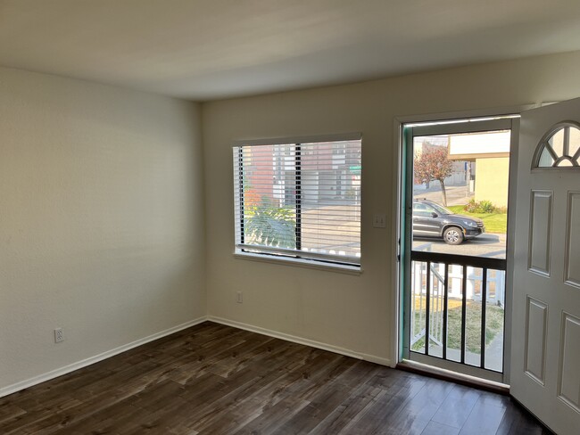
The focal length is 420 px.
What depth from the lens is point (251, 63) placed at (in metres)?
2.93

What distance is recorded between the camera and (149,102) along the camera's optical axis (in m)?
3.98

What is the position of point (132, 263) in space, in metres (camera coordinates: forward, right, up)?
(3.92, -1.47, -0.43)

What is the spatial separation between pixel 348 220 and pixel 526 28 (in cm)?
196

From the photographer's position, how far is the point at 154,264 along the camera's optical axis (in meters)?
4.13

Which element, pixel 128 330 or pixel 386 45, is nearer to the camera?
pixel 386 45

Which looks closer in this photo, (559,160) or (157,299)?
(559,160)

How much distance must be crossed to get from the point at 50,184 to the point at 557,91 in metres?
3.71

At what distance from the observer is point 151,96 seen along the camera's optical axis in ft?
13.1

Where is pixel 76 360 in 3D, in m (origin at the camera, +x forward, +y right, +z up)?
(3.51, -1.79, -1.20)

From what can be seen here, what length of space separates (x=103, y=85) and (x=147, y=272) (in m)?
1.75

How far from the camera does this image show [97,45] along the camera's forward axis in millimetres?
2500

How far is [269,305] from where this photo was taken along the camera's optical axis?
4.26m

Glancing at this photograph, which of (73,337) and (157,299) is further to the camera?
(157,299)

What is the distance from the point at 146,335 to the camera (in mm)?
4102

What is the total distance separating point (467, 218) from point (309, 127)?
5.19ft

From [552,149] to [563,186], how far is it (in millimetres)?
257

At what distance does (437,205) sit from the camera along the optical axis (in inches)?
130

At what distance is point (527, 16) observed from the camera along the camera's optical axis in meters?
2.07

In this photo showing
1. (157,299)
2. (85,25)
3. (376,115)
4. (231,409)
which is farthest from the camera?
(157,299)

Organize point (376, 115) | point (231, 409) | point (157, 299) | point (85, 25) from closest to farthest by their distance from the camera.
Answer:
point (85, 25)
point (231, 409)
point (376, 115)
point (157, 299)

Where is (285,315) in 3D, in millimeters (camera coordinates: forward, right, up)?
(4156, -49, -978)

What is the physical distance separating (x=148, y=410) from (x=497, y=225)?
2.81m
